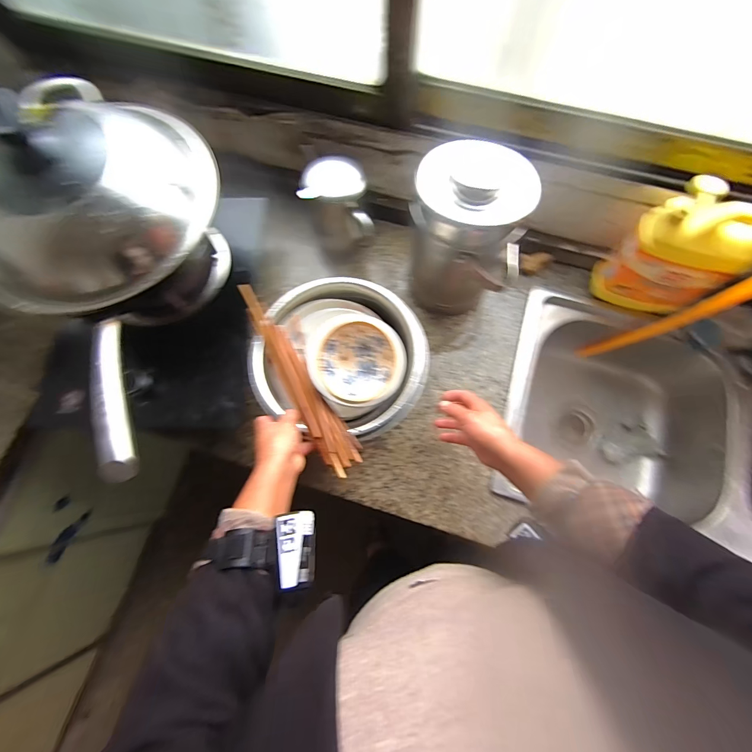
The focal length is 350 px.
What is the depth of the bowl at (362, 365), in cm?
51.4
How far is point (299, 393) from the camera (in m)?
0.494
